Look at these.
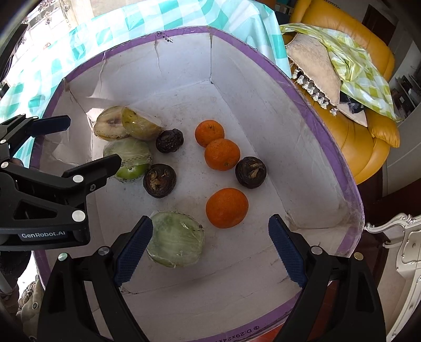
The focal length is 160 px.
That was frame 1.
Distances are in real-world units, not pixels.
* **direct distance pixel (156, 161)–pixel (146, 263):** 13.2 cm
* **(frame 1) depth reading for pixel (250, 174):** 18.1 cm
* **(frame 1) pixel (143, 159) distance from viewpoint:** 17.1 cm
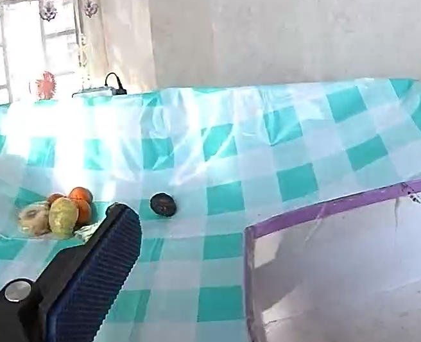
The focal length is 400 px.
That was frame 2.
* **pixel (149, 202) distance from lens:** 60.7 cm
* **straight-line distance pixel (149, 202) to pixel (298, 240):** 31.6 cm
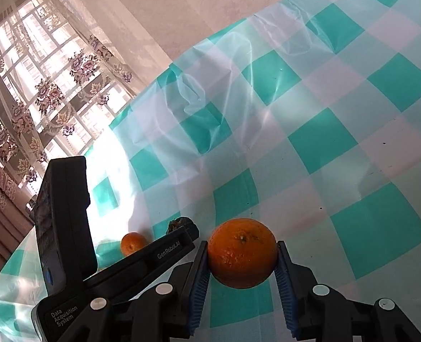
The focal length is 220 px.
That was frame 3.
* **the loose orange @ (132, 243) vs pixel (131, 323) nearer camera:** Pixel (131, 323)
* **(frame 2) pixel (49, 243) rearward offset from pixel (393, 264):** 19.5 cm
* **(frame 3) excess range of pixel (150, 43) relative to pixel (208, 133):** 41.0 cm
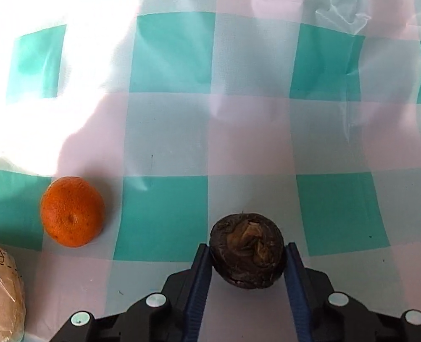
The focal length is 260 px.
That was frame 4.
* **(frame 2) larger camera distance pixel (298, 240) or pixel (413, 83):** Pixel (413, 83)
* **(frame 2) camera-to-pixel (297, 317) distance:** 36.4 cm
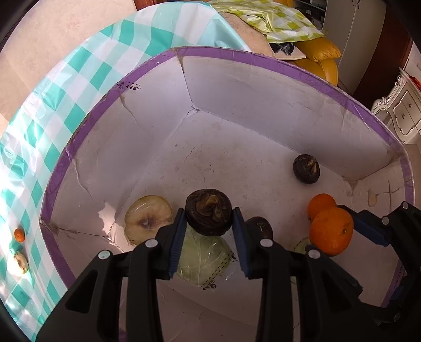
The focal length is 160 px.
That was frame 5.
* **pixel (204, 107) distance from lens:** 23.2 cm
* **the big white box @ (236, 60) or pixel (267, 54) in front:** The big white box @ (236, 60)
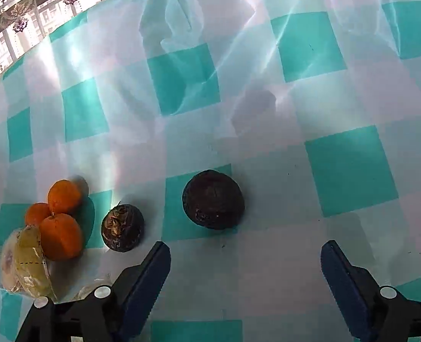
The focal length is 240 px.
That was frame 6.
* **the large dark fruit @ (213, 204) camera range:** 14.2 cm
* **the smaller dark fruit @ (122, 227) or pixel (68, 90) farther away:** Pixel (68, 90)
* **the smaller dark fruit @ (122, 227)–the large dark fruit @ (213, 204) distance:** 6.8 cm
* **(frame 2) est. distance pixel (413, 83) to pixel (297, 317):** 41.8 cm
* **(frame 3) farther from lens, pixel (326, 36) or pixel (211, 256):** Pixel (326, 36)
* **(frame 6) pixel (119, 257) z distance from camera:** 16.0 cm
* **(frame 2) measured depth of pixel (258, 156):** 63.6 cm
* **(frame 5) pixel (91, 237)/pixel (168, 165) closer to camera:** Pixel (91, 237)
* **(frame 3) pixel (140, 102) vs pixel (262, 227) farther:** Pixel (140, 102)
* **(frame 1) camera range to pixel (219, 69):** 21.4 cm
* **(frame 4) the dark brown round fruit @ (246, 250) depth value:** 10.5 cm
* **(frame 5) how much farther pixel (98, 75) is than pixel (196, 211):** 12.8 cm
